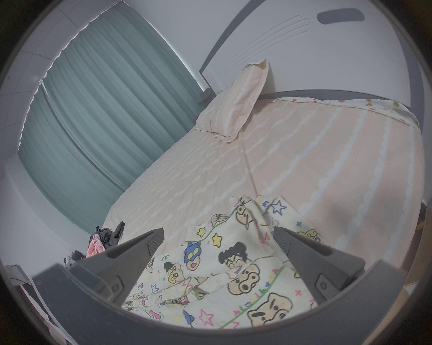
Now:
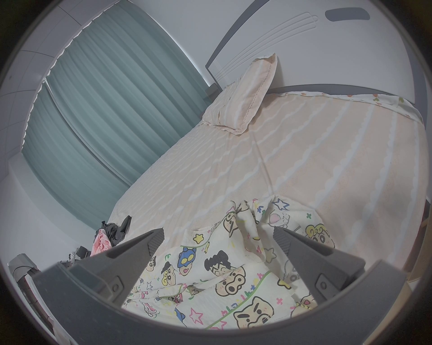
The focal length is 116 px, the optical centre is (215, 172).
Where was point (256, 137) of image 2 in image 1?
[245, 146]
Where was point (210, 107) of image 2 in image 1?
[203, 113]
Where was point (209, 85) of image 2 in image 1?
[203, 90]
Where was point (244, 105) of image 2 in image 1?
[235, 112]
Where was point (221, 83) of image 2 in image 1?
[215, 88]
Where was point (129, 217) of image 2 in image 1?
[122, 223]
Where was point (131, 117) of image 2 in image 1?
[125, 121]
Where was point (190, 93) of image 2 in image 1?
[184, 98]
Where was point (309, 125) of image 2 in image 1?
[298, 133]
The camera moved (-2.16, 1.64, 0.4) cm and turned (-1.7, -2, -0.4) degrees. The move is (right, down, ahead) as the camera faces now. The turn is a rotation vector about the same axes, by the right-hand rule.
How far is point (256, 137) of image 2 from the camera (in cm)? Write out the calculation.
Match in image 1: (245, 146)
Lens distortion: small
Without the rotation = (245, 146) rotated by (1.7, 2, 0.4) degrees = (250, 142)
Disparity in x = 250 - 256 = -6 px, too small to triangulate
Depth by eye: about 35.6 cm
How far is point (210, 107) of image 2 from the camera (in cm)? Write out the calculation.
Match in image 1: (203, 113)
Lens distortion: too large to triangulate
Depth by eye: about 87.1 cm
